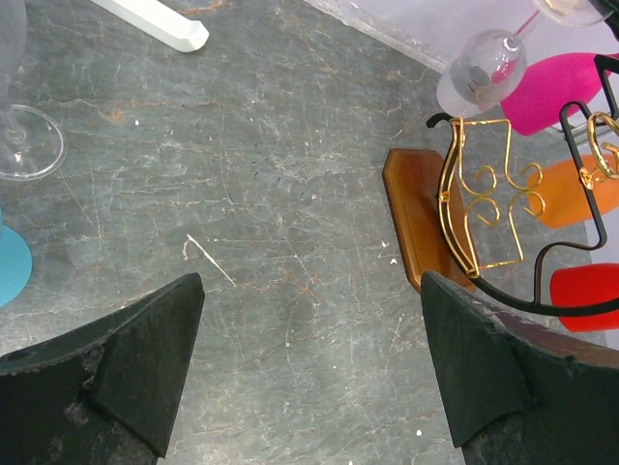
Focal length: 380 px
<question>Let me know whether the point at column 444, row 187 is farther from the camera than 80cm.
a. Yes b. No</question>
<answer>b</answer>
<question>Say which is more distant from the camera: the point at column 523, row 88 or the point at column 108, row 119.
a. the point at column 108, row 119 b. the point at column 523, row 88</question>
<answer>b</answer>
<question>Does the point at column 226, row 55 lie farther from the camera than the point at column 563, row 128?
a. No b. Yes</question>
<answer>b</answer>
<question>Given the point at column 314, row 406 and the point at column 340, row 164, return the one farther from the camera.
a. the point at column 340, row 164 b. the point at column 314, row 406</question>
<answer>a</answer>
